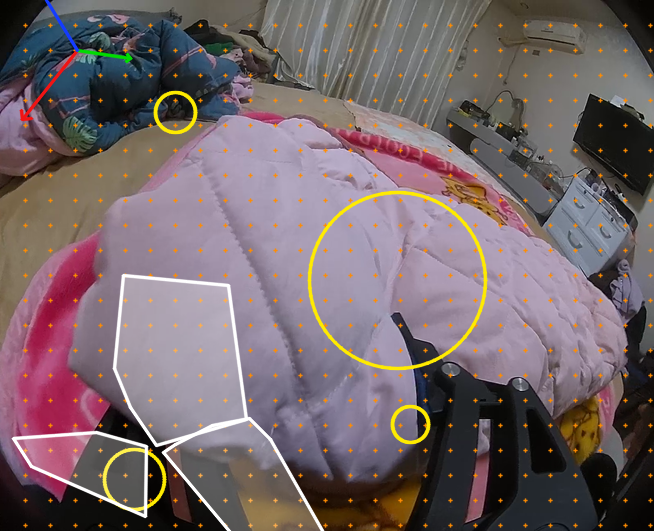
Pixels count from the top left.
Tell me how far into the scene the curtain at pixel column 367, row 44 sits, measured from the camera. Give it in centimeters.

It's 184.1 centimetres away.

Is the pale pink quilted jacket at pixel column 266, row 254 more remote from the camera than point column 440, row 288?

no

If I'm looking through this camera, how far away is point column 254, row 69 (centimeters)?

Close to 167.2 centimetres.

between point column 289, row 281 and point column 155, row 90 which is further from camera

Point column 155, row 90 is the more distant one.

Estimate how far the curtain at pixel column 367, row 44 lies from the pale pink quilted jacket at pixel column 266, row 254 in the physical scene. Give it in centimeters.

285.0 centimetres

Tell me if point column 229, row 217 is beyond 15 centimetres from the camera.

no

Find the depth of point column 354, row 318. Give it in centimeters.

Estimated at 7.8 centimetres.

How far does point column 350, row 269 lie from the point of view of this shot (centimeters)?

About 8.7 centimetres.

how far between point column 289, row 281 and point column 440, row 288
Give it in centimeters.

Approximately 9.4 centimetres.

